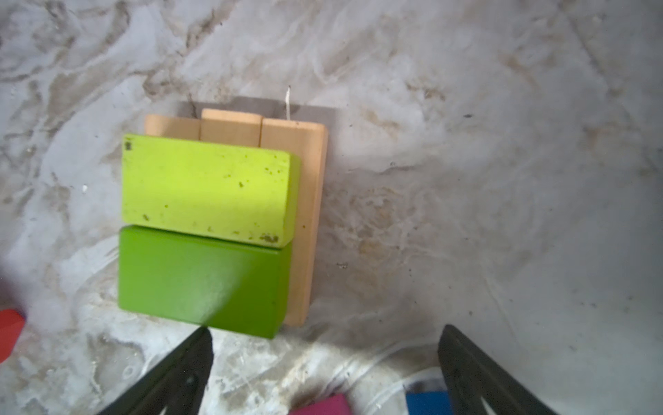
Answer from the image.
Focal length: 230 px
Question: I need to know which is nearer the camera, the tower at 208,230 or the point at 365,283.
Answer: The tower at 208,230 sits closer.

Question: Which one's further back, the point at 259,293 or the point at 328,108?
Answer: That would be the point at 328,108.

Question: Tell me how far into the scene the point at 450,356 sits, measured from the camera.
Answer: 87mm, roughly.

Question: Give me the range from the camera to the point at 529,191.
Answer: I'd estimate 93mm.

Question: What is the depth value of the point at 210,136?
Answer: Roughly 92mm from the viewpoint.

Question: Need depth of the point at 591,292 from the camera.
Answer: 93mm from the camera.

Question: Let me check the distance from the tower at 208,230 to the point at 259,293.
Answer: Around 26mm.

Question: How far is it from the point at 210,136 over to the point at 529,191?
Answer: I'd say 128mm.

